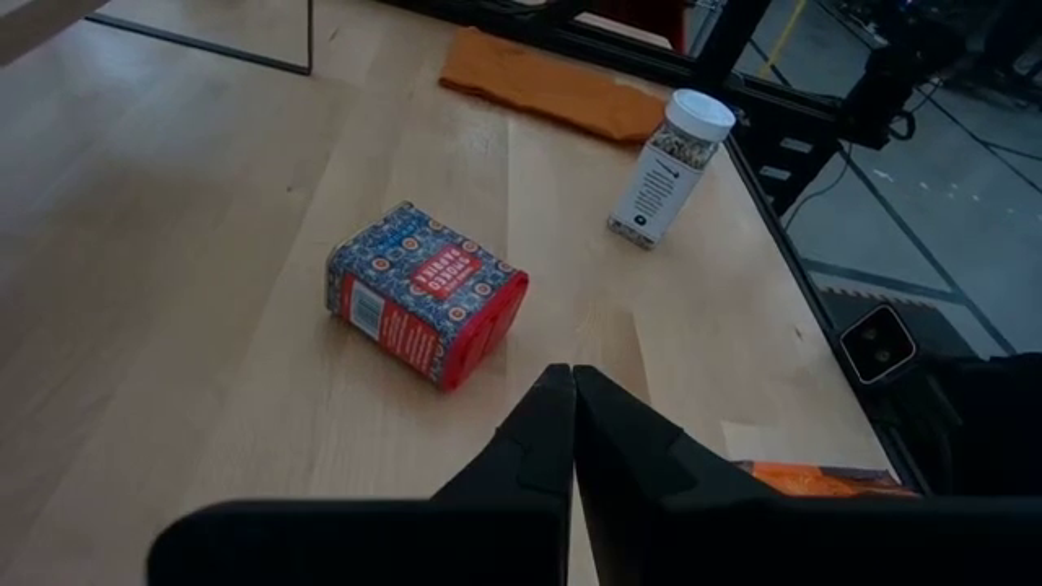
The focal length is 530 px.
longest side of the small jar: 0.109 metres
depth at the small jar: 0.347 metres
the white lid width estimate: 0.043 metres
